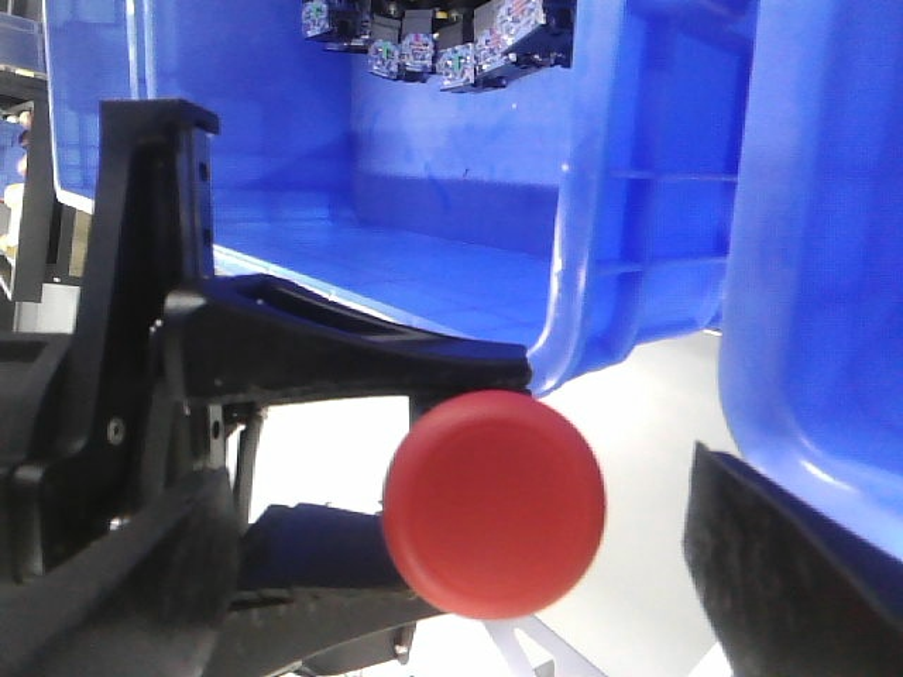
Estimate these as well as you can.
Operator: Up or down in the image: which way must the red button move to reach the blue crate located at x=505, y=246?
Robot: Up
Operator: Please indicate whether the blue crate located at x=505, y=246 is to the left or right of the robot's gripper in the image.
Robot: Right
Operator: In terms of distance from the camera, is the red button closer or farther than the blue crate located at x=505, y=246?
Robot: Closer
